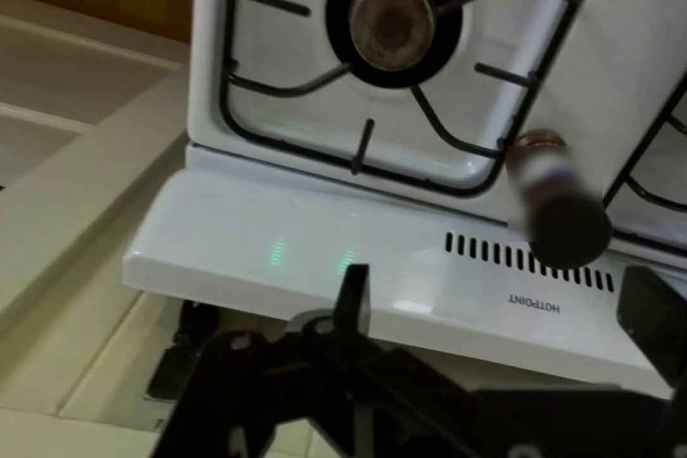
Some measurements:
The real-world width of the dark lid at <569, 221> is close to 5 cm.
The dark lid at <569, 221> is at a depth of 28 cm.
